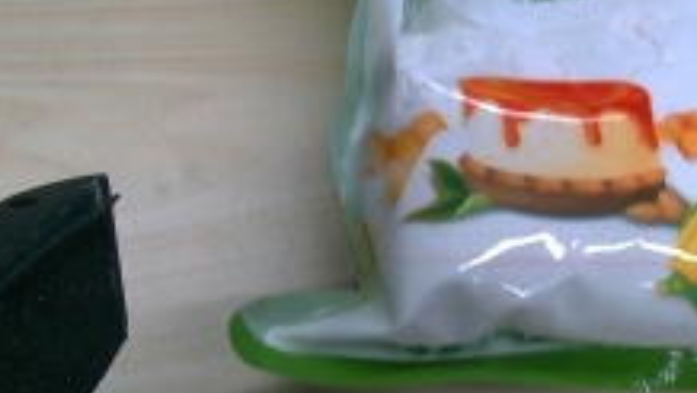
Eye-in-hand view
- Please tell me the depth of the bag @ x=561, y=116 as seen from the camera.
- about 13.5cm
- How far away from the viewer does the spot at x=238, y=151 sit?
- about 18.6cm
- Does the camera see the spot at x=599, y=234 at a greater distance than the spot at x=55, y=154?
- no
